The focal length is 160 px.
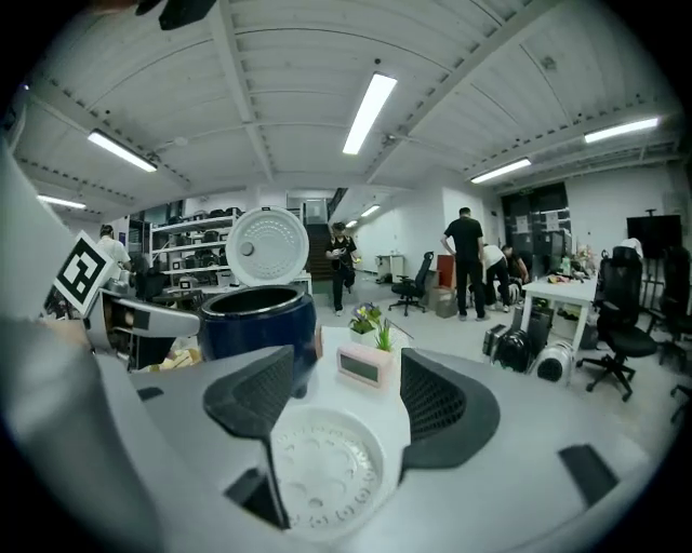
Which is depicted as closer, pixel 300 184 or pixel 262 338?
pixel 262 338

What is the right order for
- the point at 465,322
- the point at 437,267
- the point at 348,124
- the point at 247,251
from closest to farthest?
the point at 247,251 → the point at 348,124 → the point at 465,322 → the point at 437,267

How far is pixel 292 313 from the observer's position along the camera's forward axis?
28.3cm

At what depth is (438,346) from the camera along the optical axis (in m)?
1.64

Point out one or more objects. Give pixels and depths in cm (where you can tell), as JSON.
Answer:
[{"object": "pink clock", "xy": [366, 367], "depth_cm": 33.8}, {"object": "steamer tray", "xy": [323, 475]}]

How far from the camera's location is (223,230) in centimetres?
262.4

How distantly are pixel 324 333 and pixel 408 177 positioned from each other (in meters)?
3.92

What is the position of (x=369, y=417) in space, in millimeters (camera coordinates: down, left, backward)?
(274, -47, -243)

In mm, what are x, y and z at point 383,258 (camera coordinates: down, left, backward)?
(-353, -1110, -4561)

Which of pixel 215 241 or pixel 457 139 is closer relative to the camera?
pixel 457 139

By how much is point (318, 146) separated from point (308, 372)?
9.797 ft

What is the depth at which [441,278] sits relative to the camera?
2961 millimetres

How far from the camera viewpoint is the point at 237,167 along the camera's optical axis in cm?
246.6

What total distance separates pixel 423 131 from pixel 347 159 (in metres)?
1.39

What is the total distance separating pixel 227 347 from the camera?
0.23 m

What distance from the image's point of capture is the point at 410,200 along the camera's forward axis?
3693 mm

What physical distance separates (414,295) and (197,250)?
13.905 ft

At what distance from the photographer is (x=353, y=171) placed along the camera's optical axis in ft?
10.24
